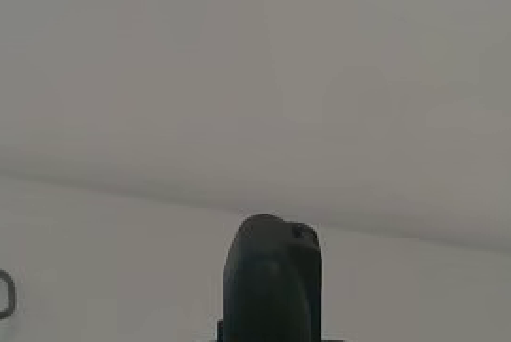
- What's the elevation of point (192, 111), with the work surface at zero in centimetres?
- approx. 7.4 cm
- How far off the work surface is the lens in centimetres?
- approx. 25.9 cm
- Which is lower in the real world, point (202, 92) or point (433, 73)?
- point (202, 92)
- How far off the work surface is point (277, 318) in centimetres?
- approx. 18.1 cm
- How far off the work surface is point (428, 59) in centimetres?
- approx. 13.1 cm
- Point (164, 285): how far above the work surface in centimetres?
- approx. 0.0 cm
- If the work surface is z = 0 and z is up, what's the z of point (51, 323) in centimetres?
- approx. 0.0 cm
